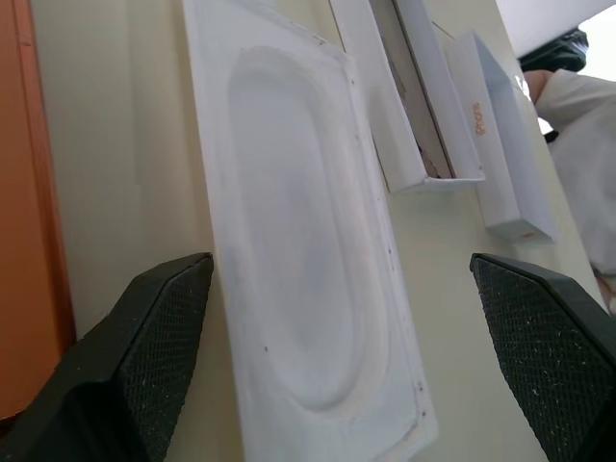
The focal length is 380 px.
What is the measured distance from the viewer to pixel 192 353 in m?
0.086

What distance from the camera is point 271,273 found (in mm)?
116

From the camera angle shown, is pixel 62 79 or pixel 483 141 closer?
pixel 62 79

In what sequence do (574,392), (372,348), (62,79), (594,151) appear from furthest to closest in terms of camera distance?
(594,151), (372,348), (62,79), (574,392)

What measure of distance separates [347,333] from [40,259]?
9.7cm

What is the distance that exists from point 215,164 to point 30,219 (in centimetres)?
5.2

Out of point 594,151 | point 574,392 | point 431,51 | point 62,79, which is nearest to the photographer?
point 574,392

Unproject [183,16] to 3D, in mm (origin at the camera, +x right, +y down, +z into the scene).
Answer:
(-40, -69, 120)

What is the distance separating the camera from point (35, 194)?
70 millimetres

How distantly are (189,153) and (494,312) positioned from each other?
0.091 meters

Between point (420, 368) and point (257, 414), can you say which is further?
point (420, 368)

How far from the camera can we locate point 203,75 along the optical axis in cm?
11.7

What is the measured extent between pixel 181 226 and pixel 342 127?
9.2 cm

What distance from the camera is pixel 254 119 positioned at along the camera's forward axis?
0.130m

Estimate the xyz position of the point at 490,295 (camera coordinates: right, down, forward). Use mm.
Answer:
(44, 15, 93)

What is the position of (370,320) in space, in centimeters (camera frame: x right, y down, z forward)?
(2.4, 3.3, 14.5)

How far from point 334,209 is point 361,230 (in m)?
0.015

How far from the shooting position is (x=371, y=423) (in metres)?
0.124

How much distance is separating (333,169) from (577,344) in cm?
10.9

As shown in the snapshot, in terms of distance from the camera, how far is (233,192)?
0.110 meters

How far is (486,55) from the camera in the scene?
0.355 m

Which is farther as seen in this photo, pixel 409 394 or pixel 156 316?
pixel 409 394

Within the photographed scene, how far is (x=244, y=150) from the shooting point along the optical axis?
122 millimetres
